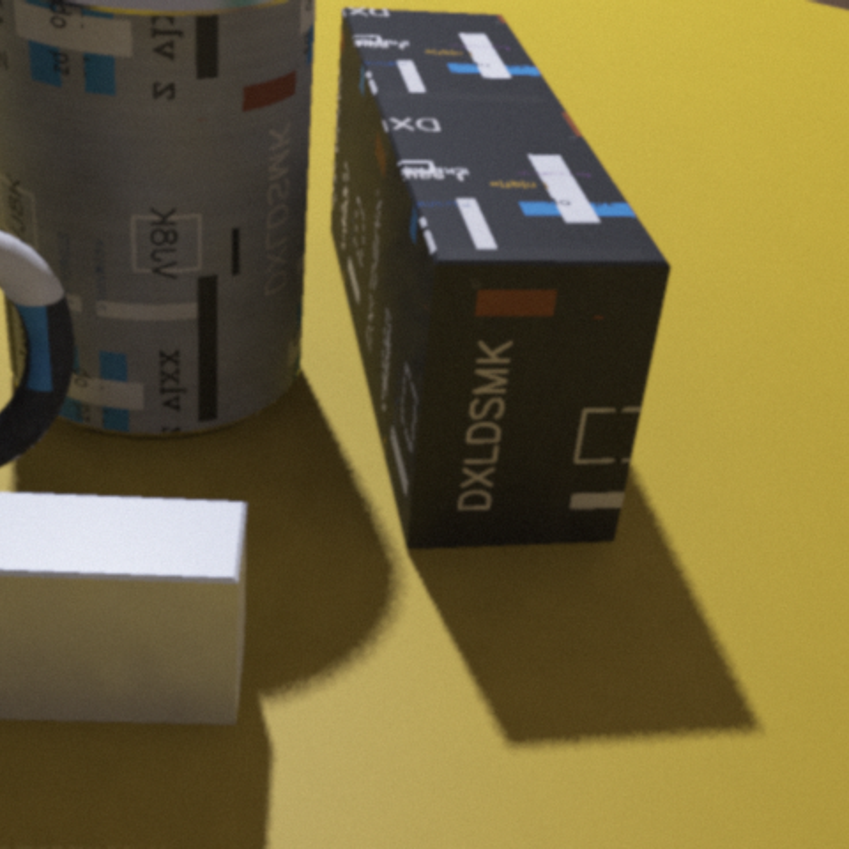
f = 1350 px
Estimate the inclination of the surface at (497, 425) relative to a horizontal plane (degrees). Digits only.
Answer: 90
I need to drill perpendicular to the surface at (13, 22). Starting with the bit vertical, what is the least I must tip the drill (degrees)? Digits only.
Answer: 90
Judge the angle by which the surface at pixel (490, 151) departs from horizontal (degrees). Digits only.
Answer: 0
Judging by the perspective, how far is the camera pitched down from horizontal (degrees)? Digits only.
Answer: 33
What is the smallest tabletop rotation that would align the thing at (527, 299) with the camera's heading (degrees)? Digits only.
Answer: 13
